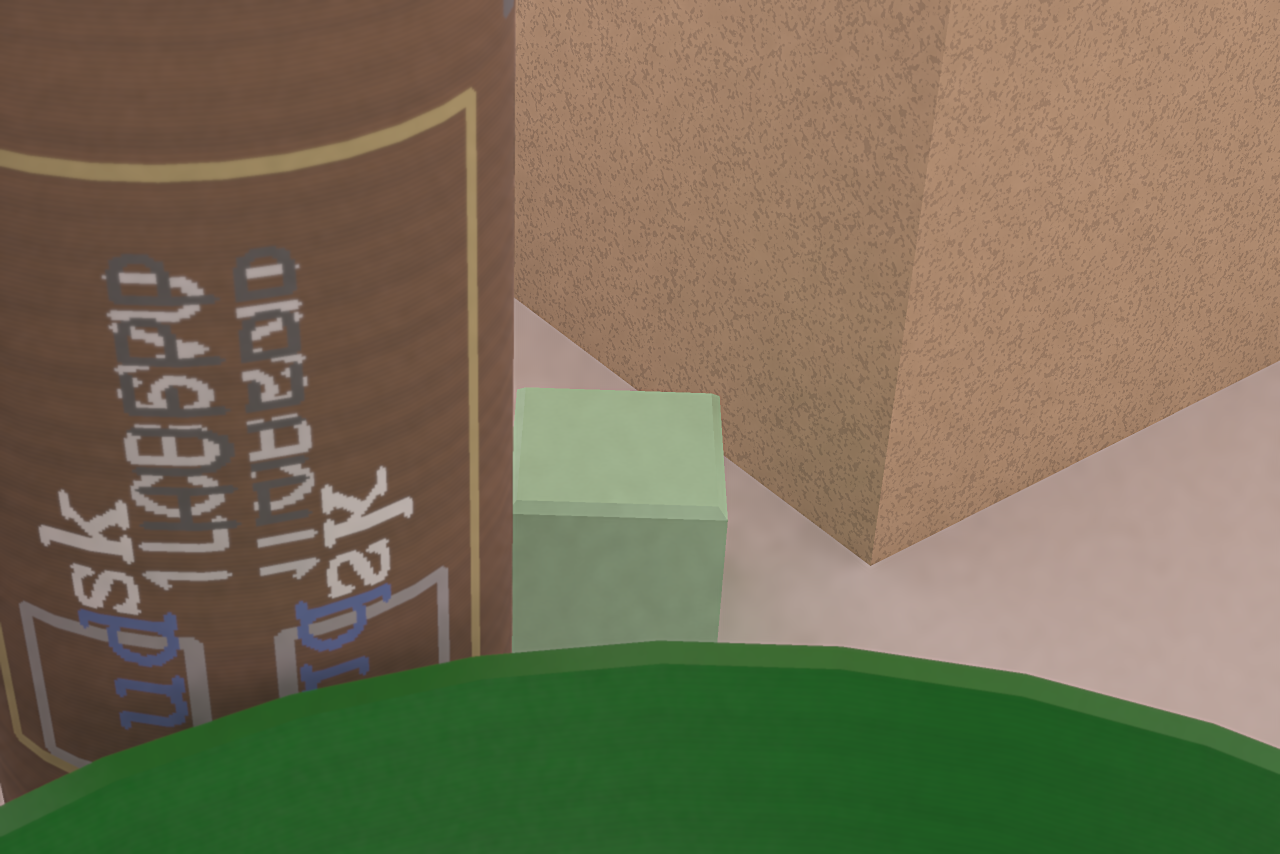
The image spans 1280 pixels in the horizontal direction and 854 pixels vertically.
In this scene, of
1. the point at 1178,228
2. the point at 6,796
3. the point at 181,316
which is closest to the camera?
the point at 181,316

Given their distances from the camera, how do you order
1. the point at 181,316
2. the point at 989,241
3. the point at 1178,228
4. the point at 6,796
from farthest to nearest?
1. the point at 1178,228
2. the point at 989,241
3. the point at 6,796
4. the point at 181,316

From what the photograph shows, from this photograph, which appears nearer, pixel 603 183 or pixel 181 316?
pixel 181 316

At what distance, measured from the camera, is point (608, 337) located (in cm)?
31.7

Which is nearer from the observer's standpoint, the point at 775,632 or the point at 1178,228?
the point at 775,632

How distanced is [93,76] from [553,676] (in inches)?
2.51

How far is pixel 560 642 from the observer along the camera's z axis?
25.6 centimetres

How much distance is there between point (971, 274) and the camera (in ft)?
0.856

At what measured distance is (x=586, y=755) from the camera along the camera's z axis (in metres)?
0.169

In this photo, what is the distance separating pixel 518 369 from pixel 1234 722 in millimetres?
127

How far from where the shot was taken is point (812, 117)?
0.846 feet

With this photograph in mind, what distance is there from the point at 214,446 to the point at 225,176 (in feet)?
0.078

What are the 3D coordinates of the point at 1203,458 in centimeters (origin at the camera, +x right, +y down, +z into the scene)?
(8.9, 0.5, 30.6)

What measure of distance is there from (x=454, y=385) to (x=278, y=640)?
2.6 cm

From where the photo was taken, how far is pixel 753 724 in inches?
6.67

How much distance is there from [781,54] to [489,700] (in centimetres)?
12.3

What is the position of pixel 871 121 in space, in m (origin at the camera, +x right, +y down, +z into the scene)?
(0.030, -0.039, 0.249)

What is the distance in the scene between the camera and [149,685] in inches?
6.53

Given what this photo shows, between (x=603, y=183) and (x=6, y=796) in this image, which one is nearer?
(x=6, y=796)

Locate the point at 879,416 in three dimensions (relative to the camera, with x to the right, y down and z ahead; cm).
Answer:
(3.3, -0.1, 26.8)

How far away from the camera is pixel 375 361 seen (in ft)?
0.504

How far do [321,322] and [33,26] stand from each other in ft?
0.101

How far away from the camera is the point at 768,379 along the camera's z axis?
0.285m
